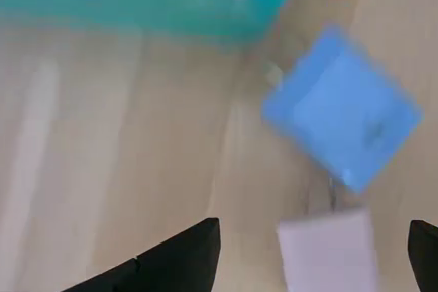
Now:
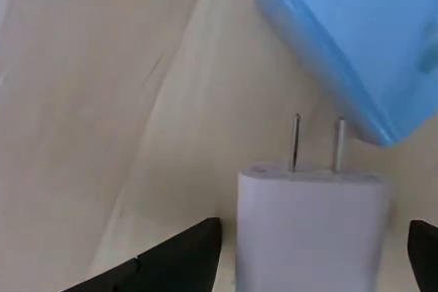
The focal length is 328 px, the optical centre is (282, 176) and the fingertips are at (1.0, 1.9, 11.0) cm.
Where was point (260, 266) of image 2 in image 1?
[299, 281]
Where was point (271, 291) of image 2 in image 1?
out of view
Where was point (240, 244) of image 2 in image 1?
[284, 270]
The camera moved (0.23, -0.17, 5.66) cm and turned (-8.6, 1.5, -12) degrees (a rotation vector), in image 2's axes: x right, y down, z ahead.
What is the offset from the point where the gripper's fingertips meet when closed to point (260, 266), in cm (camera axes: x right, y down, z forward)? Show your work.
Same point in image 1: (299, 281)
Lens distortion: small
Without the rotation = (299, 281) rotated by (8.6, -1.5, 12) degrees = (274, 229)
Shift in y = 229 - 266 = -37 px
Pixels from centre = 229 - 176 = 53 px
Depth = (focal length · move down - pixels from centre · move ahead) / shift = (328 · (-0.17) - 53 · 5.66) / (-37) = (-55.76 - 299.98) / (-37) = -355.74 / (-37) = 9.6 cm
Right of the camera = (x - centre x) · depth / focal length = (260 - 282) · 9.6 / 328 = -0.6 cm
Down from the camera = (y - centre y) · depth / focal length = (266 - 176) · 9.6 / 328 = 2.6 cm
From the fingertips = (right, down, depth) - fingertips = (-0.6, 2.6, 9.6) - (1.0, 1.9, 11.0) = (-1.6, 0.7, -1.4) cm
If I closed now, would that point be between the fingertips? yes
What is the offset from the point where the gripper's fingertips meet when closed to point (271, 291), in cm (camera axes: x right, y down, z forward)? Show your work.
Same point in image 1: out of view, so can't triangulate
Depth ≈ 9.3 cm
Right of the camera = (x - centre x) · depth / focal length = (271 - 282) · 9.3 / 328 = -0.3 cm
Down from the camera = (y - centre y) · depth / focal length = (291 - 176) · 9.3 / 328 = 3.3 cm
From the fingertips = (right, down, depth) - fingertips = (-0.3, 3.3, 9.3) - (1.0, 1.9, 11.0) = (-1.3, 1.4, -1.7) cm
If I closed now, would that point be between the fingertips? yes
